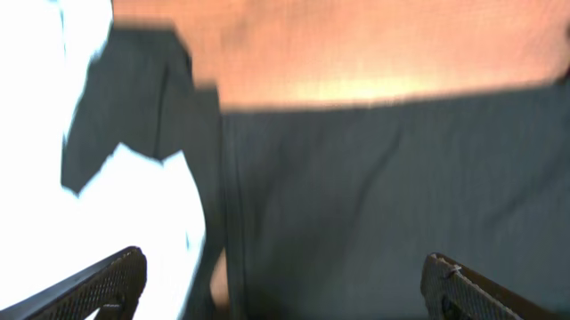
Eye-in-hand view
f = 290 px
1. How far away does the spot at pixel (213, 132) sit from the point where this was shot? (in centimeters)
33.8cm
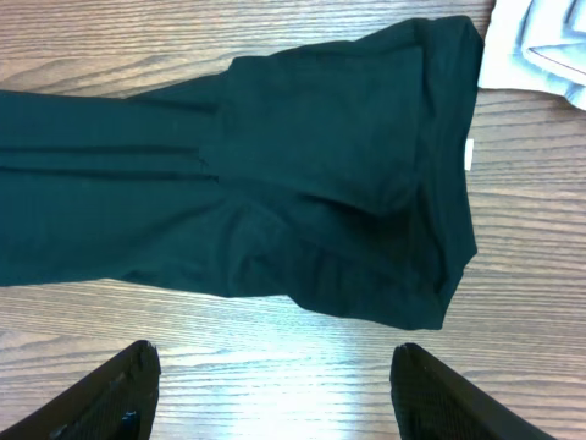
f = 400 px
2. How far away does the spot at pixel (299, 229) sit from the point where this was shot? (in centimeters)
35.4cm
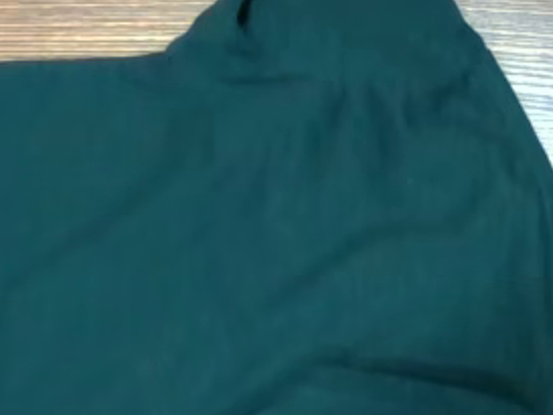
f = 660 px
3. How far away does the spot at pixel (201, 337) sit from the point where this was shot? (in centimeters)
36.7cm
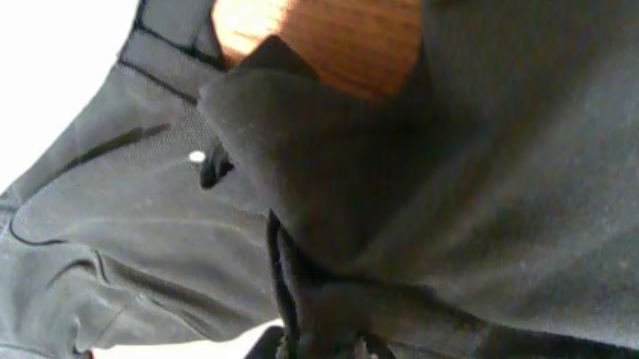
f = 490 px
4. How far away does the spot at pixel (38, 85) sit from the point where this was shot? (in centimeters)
20.0cm
